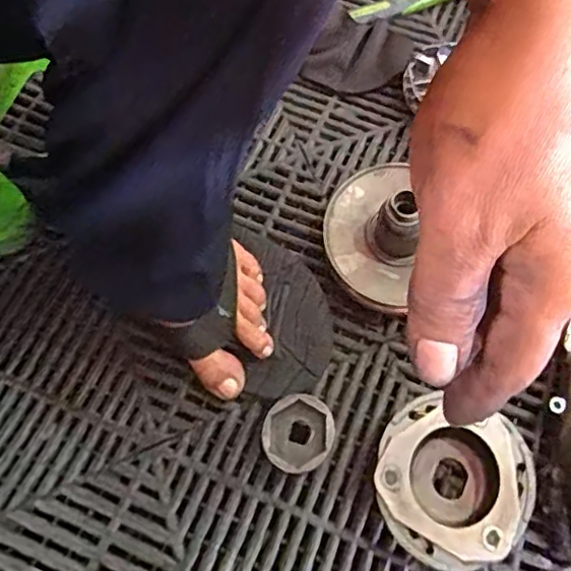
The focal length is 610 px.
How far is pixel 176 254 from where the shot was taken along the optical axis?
46.7cm

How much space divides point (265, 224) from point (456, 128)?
1.456 ft

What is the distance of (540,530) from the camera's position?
487 millimetres

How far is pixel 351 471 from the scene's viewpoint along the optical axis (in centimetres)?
51.7

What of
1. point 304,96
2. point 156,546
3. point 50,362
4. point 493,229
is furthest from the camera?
point 304,96

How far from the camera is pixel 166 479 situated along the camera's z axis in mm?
526

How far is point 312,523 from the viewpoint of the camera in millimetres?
509

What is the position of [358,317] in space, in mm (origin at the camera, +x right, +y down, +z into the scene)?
(67, 24, 554)

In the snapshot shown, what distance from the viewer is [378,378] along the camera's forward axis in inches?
21.12

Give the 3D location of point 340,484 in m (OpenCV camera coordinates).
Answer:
(0.048, 0.146, 0.516)

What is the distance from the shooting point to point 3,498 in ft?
1.766

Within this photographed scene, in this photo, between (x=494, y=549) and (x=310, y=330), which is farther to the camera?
(x=310, y=330)

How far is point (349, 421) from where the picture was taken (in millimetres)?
533

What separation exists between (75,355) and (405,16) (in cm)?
47.6

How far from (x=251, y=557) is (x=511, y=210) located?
16.69 inches

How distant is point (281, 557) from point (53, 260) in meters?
0.314

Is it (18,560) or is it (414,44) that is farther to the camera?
(414,44)

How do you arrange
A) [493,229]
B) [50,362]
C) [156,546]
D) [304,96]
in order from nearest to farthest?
[493,229]
[156,546]
[50,362]
[304,96]

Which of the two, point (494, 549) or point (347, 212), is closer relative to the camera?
point (494, 549)

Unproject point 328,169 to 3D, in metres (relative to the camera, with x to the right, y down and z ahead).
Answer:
(0.044, -0.118, 0.595)

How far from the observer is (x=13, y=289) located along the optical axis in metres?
0.597

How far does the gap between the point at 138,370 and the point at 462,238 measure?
439 mm

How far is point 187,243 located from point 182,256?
0.017 metres
